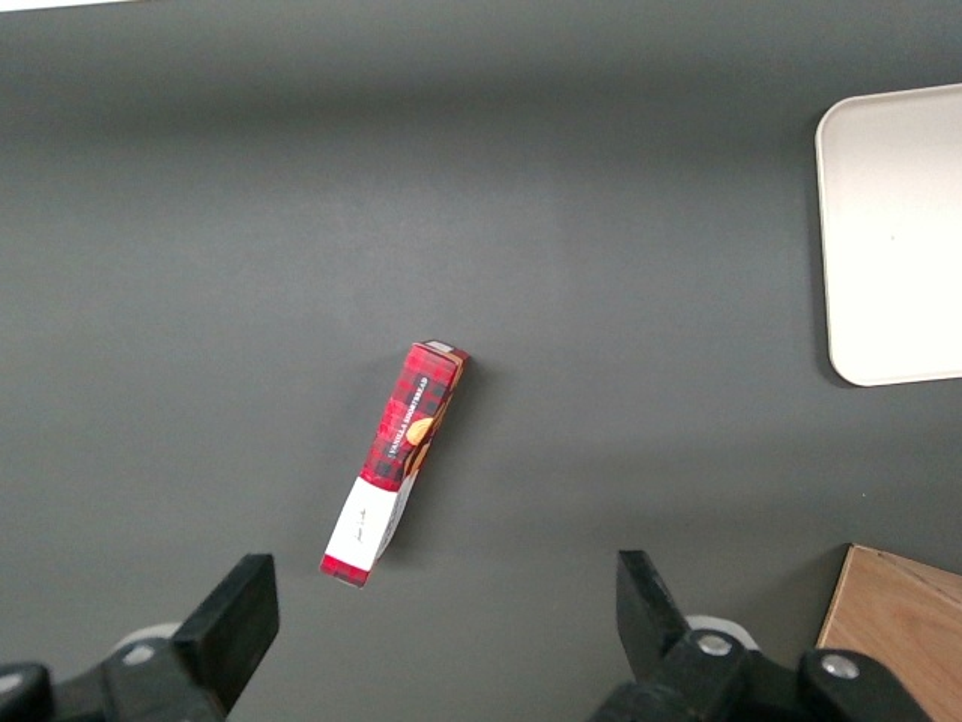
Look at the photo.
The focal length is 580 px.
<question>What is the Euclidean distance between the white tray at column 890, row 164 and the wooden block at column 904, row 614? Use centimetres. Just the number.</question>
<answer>39.5</answer>
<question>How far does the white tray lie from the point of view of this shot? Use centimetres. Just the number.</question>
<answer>53.3</answer>
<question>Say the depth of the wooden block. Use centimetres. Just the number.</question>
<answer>47.8</answer>
